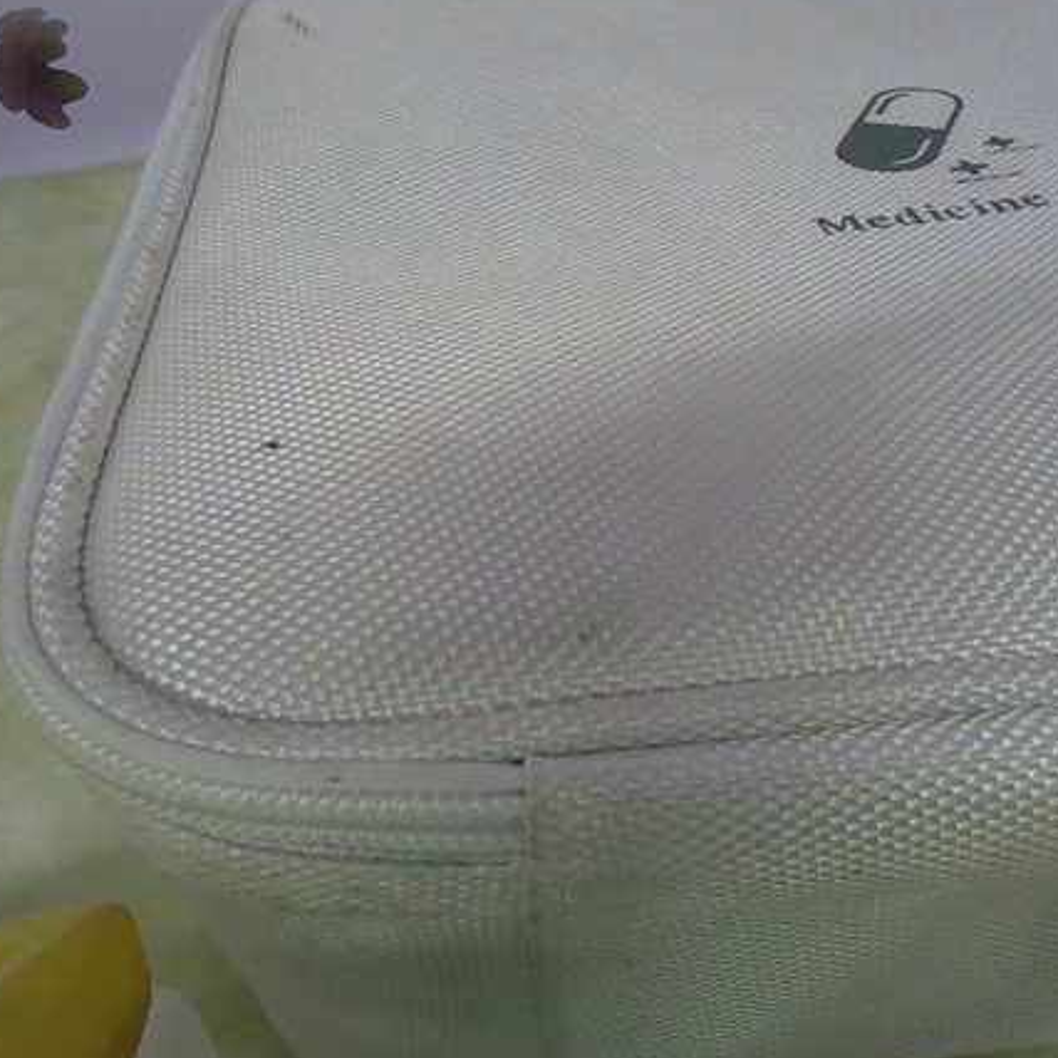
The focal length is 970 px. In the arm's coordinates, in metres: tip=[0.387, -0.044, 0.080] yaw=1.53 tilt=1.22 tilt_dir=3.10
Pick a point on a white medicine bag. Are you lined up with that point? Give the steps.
White medicine bag: pixel (672, 464)
Spot straight below the gripper: (622, 941)
Offset right in the image ~ 0.007 m
Offset up in the image ~ 0.043 m
Image right, in the arm's axes = (cos(yaw), sin(yaw)) = (cos(1.53), sin(1.53)) = (0.041, 0.999)
Image up, in the arm's axes = (-sin(yaw), cos(yaw)) = (-0.999, 0.041)
Move = offset right * image right + offset up * image up = 0.007 * (0.041, 0.999) + 0.043 * (-0.999, 0.041) = (-0.043, 0.009) m
Target = tip + move = (0.387, -0.044) + (-0.043, 0.009) = (0.344, -0.035) m
Distance to move = sqrt((-0.043)**2 + 0.009**2) = 0.044 m
Lined up (within 0.02 m)? 0.044 >= 0.02, so no
